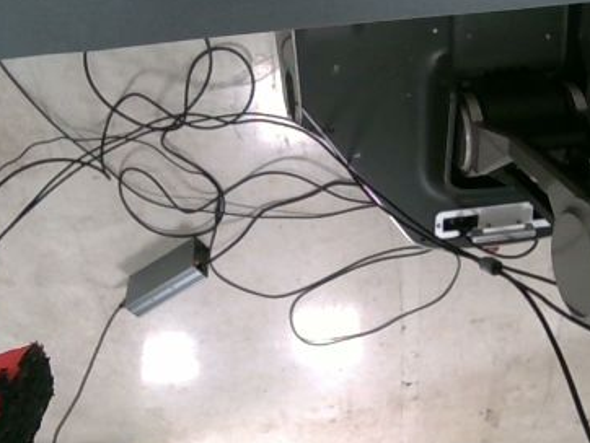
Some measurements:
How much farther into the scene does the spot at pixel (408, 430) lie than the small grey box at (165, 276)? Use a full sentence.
The additional distance from the camera to the spot at pixel (408, 430), beyond the small grey box at (165, 276), is 0.61 meters.
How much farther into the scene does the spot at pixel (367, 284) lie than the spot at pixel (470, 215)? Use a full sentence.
The additional distance from the camera to the spot at pixel (367, 284), beyond the spot at pixel (470, 215), is 0.54 meters.
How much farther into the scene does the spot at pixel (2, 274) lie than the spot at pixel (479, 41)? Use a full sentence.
The additional distance from the camera to the spot at pixel (2, 274), beyond the spot at pixel (479, 41), is 0.60 meters.
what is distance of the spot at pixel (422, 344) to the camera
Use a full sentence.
The spot at pixel (422, 344) appears at a camera distance of 1.75 meters.
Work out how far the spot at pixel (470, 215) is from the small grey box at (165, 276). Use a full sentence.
A straight line from the spot at pixel (470, 215) to the small grey box at (165, 276) would be 0.70 meters long.
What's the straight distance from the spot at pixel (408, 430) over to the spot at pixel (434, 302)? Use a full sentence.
The 3D distance between the spot at pixel (408, 430) and the spot at pixel (434, 302) comes to 0.61 meters.
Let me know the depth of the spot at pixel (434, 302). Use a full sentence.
The camera is separated from the spot at pixel (434, 302) by 1.64 meters.
